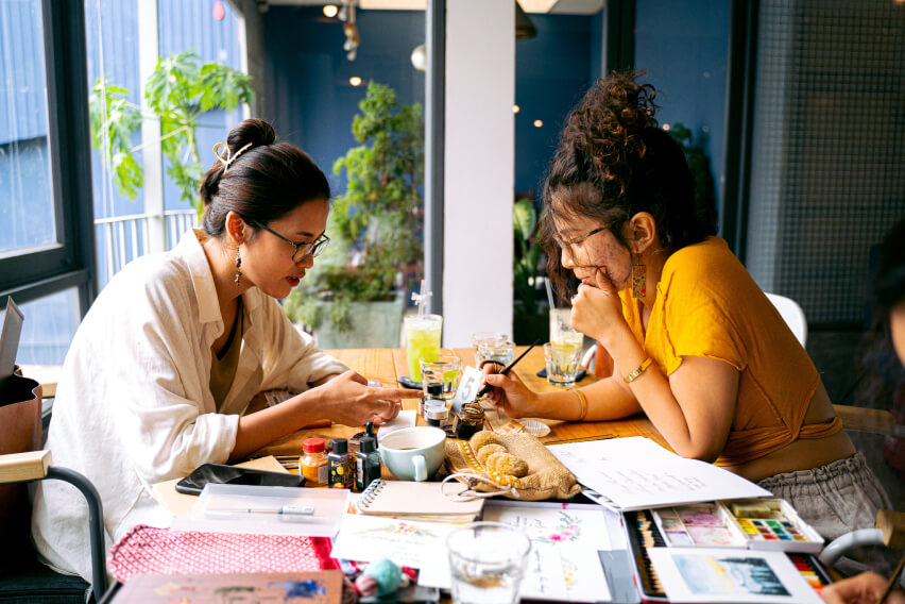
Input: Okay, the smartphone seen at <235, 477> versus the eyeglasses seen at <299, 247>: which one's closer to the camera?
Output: The smartphone.
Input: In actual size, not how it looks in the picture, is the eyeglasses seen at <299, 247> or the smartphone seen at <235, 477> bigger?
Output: The smartphone.
